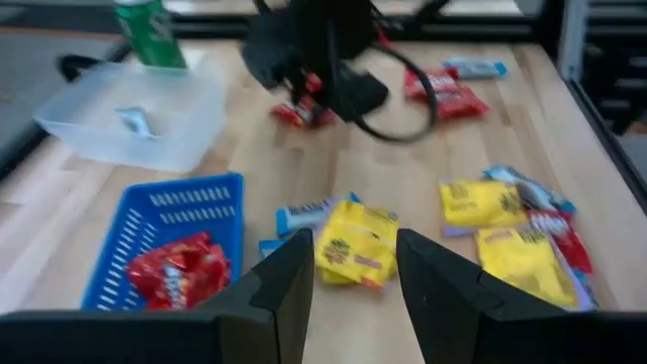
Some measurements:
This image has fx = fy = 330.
the blue-and-white bar at x=309, y=211 vs the yellow pack at x=353, y=243 depth delta: 45 mm
the surface at x=571, y=91 vs the surface at x=355, y=83 depth delta: 148 mm
the surface at x=502, y=118 vs the surface at x=158, y=239 depth delta: 105 mm
the blue basket at x=198, y=198 camera depth: 321 mm
estimated depth of the surface at x=358, y=155: 400 mm
measured distance the blue basket at x=198, y=198 to the yellow pack at x=353, y=243: 157 mm
the surface at x=358, y=155 / the blue-and-white bar at x=309, y=211 distance: 107 mm
camera depth of the surface at x=319, y=300: 286 mm
